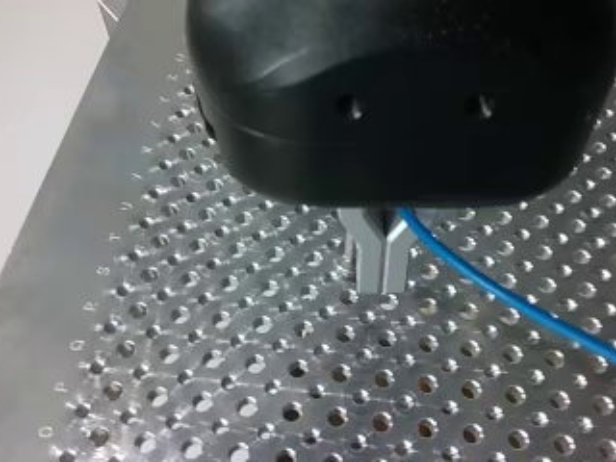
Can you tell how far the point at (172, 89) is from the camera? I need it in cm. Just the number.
36.9
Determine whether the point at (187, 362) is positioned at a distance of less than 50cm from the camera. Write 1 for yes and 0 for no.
1
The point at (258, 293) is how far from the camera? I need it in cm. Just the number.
29.1
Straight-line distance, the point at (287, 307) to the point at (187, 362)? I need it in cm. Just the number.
5.4
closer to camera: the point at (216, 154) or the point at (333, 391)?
point at (333, 391)
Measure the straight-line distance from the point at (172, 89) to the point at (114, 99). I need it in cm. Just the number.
3.4
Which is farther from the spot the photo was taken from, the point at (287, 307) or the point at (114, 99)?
point at (114, 99)
